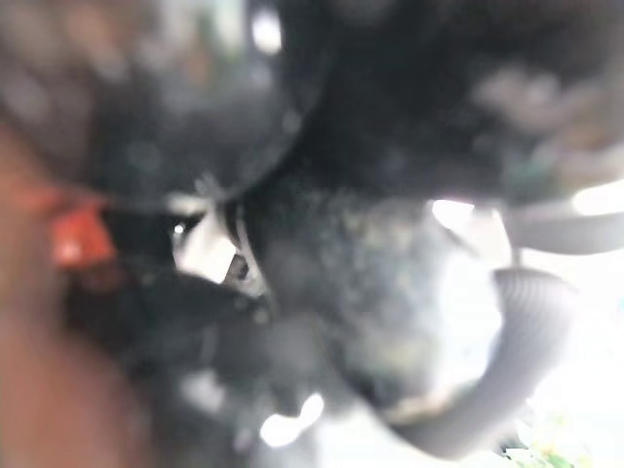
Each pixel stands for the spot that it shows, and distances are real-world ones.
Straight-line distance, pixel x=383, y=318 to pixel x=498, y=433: 3.6 cm.
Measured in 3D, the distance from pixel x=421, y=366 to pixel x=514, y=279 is 3.1 cm.
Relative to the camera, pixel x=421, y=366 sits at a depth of 6.2 cm.
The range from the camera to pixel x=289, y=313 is 7.0 cm.
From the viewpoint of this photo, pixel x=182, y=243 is 8.7 cm away.
